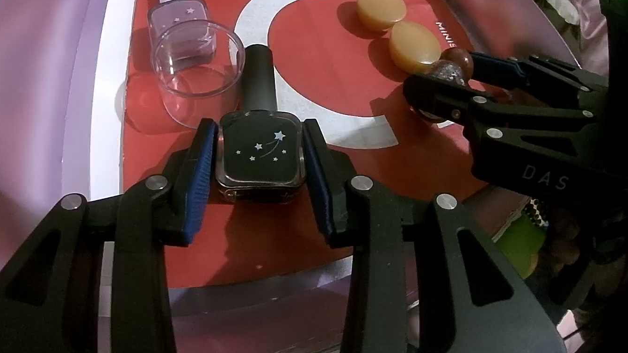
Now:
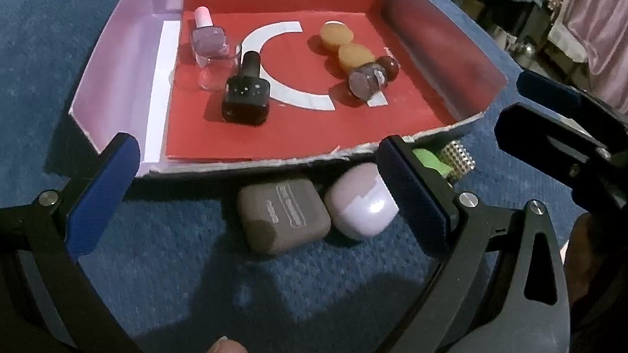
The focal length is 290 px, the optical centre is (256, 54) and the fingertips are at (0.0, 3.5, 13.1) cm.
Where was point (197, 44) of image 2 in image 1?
[161, 35]
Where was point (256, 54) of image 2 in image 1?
[265, 52]
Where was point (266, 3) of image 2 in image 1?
out of view
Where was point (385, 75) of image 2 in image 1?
[464, 81]
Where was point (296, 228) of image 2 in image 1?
out of view
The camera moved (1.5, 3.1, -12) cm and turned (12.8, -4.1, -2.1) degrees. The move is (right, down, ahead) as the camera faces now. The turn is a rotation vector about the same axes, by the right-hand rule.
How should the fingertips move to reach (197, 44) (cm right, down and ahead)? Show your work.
Same point in image 1: (161, 35)
Lens distortion: small
Without the rotation = (161, 35) rotated by (-12.8, 4.1, 2.1) degrees = (182, 97)
Shift in y = 97 − 44 = 53 px
Pixels from centre = 97 − 54 = 43 px
Depth = (focal length × move down − pixels from centre × move ahead) ÷ shift = (290 × 3.1 − 43 × (-12)) ÷ 53 = (899 − (-516)) ÷ 53 = 1415 ÷ 53 = 26.7 cm
Right of the camera = (x − centre x) × depth ÷ focal length = (197 − 256) × 26.7 ÷ 290 = -5.4 cm
Down from the camera = (y − centre y) × depth ÷ focal length = (44 − 54) × 26.7 ÷ 290 = -0.9 cm
From the fingertips = (right, down, depth) − fingertips = (-5.4, -0.9, 26.7) − (0.0, 3.5, 13.1) = (-5.4, -4.4, 13.6) cm
Between the fingers? no
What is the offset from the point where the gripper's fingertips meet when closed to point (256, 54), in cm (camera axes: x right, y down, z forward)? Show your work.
Same point in image 1: (265, 52)
Lens distortion: small
Without the rotation = (265, 52) rotated by (-12.8, 4.1, 2.1) degrees = (285, 119)
Shift in y = 119 − 54 = 65 px
Pixels from centre = 119 − 54 = 65 px
Depth = (focal length × move down − pixels from centre × move ahead) ÷ shift = (290 × 3.1 − 65 × (-12)) ÷ 65 = (899 − (-780)) ÷ 65 = 1679 ÷ 65 = 25.8 cm
Right of the camera = (x − centre x) × depth ÷ focal length = (256 − 256) × 25.8 ÷ 290 = 0.0 cm
Down from the camera = (y − centre y) × depth ÷ focal length = (54 − 54) × 25.8 ÷ 290 = 0.0 cm
From the fingertips = (right, down, depth) − fingertips = (0.0, 0.0, 25.8) − (0.0, 3.5, 13.1) = (0.0, -3.5, 12.7) cm
Between the fingers? no
